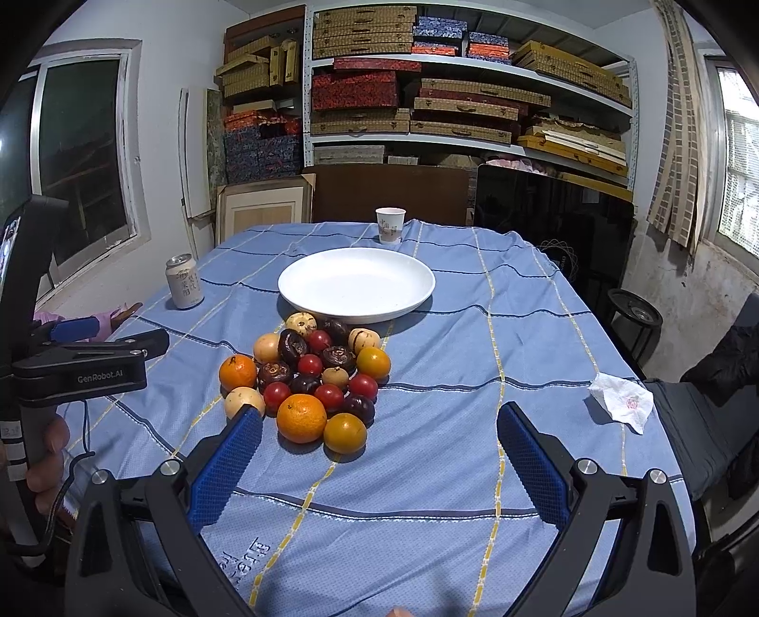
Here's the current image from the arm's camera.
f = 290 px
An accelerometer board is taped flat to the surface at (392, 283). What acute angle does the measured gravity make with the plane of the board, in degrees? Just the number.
86
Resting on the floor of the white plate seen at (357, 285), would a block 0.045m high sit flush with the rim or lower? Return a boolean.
False
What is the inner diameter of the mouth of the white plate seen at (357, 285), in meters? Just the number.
0.244
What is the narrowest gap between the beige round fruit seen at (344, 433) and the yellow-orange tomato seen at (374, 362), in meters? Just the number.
0.068
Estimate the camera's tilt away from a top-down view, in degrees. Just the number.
59
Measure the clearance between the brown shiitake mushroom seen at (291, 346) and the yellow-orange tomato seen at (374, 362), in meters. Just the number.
0.068
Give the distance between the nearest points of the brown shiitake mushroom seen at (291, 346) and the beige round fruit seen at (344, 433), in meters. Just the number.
0.103
